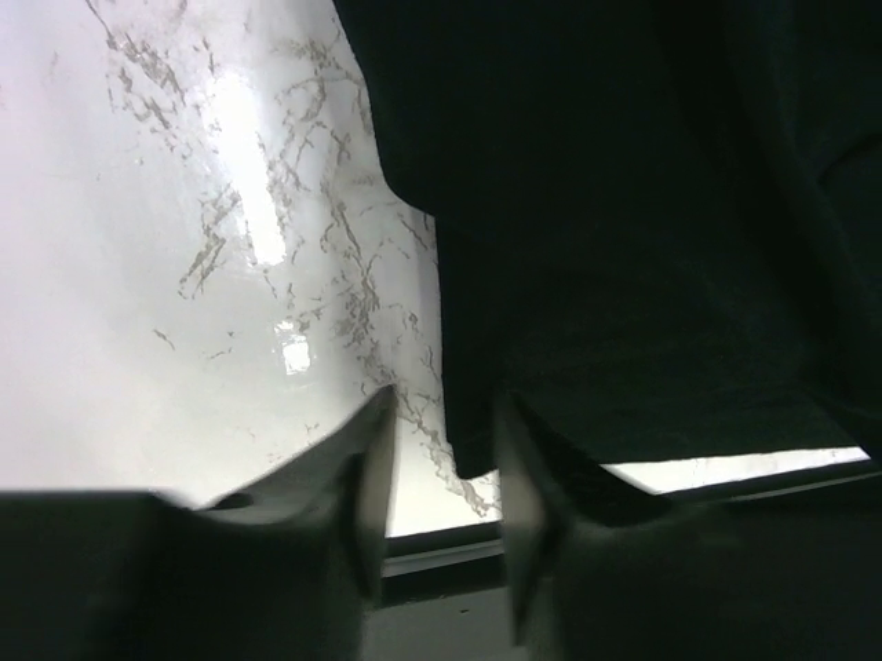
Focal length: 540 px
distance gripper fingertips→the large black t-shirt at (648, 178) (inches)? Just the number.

3.1

